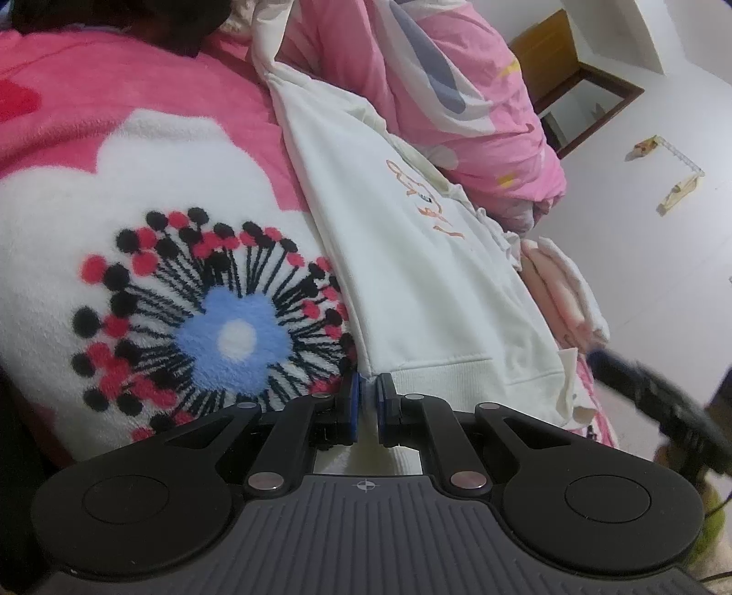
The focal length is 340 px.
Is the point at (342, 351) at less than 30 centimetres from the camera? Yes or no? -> yes
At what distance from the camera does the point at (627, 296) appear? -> 137.7 centimetres
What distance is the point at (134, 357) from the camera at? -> 10.4 centimetres
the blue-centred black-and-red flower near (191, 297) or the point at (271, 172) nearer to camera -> the blue-centred black-and-red flower near (191, 297)
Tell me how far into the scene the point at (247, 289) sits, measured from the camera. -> 14.1 centimetres
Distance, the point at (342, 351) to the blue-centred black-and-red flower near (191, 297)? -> 7.5 centimetres
